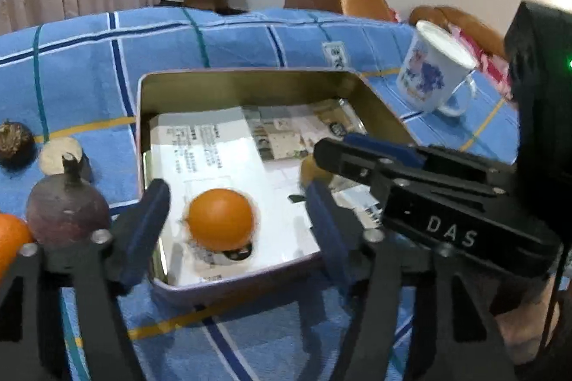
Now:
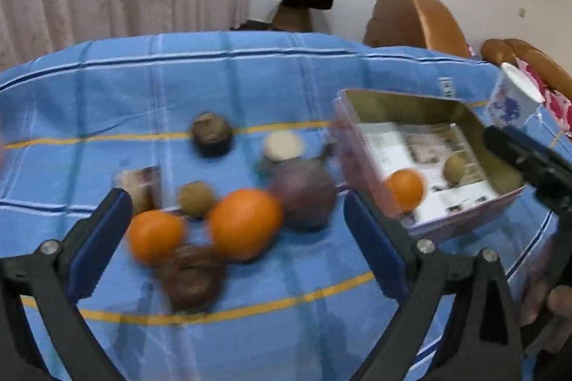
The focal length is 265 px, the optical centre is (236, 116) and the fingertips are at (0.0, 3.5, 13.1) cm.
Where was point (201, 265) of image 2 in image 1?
out of view
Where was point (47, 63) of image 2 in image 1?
out of view
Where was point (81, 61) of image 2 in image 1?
out of view
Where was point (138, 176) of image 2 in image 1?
out of view
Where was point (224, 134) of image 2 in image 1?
[18, 145]
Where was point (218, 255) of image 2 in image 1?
out of view
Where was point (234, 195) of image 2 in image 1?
out of view
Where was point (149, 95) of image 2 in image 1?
out of view
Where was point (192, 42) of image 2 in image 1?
[6, 44]
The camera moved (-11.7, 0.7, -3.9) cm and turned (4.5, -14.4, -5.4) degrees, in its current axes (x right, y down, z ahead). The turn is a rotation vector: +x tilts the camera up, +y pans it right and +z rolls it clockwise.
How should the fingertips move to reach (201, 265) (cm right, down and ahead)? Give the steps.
Same point in image 1: out of view, so can't triangulate
Depth ≈ 12.6 cm
Right of the camera ≈ -1.9 cm
Down from the camera ≈ 8.0 cm
Offset = (right, down, depth) - fingertips = (-1.9, 8.0, 12.6) - (0.0, 3.5, 13.1) = (-1.9, 4.5, -0.5) cm
Between the fingers? no
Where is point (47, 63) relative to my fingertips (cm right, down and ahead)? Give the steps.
Same point in image 1: out of view, so can't triangulate
Depth ≈ 24.0 cm
Right of the camera ≈ -21.4 cm
Down from the camera ≈ -6.1 cm
Offset = (right, down, depth) - fingertips = (-21.4, -6.1, 24.0) - (0.0, 3.5, 13.1) = (-21.4, -9.6, 10.9) cm
Between the fingers? no
